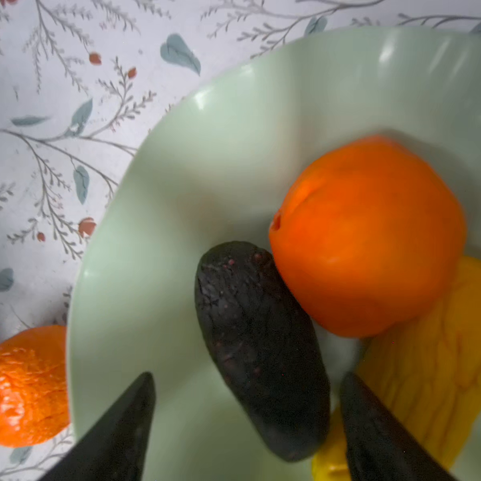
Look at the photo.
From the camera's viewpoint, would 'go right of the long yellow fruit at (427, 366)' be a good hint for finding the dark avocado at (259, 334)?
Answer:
no
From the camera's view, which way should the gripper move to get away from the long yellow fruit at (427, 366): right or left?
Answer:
left
